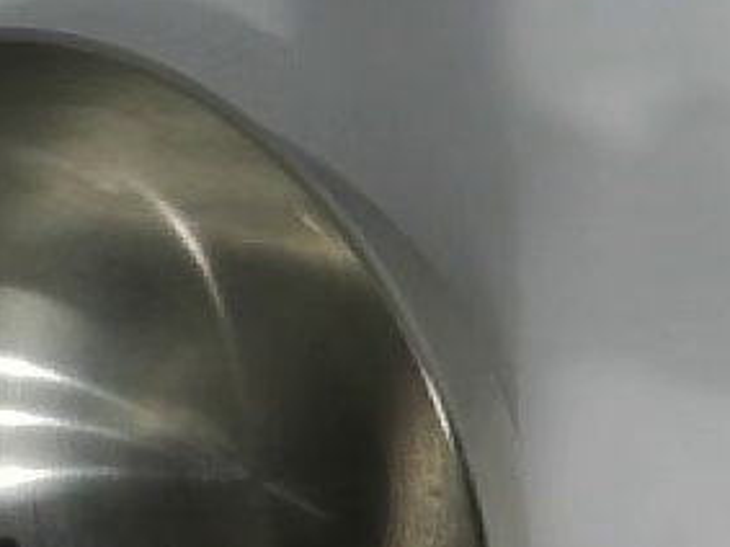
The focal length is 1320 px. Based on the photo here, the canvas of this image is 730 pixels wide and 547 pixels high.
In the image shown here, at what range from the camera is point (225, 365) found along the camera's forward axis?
0.299 m

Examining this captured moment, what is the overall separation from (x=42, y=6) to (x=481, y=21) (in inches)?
4.56

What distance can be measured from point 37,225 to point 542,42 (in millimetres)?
114

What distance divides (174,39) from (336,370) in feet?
0.302

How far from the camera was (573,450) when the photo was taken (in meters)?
0.275

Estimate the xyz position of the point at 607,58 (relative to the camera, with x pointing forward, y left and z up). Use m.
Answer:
(0.275, -0.051, 0.045)

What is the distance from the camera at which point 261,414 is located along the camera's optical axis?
297 millimetres

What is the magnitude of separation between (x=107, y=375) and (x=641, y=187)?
5.02 inches

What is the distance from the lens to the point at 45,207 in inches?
11.08

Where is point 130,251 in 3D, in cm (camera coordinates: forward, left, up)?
(29.5, 5.1, 0.5)

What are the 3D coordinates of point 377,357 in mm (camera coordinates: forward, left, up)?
(280, -3, -18)

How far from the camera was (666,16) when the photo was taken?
270mm

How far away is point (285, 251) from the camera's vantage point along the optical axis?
28.7 centimetres

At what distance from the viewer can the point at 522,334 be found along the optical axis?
280 millimetres

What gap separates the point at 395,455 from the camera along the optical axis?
0.917 feet

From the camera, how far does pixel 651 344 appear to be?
26.9 cm

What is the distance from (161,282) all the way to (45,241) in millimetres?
26
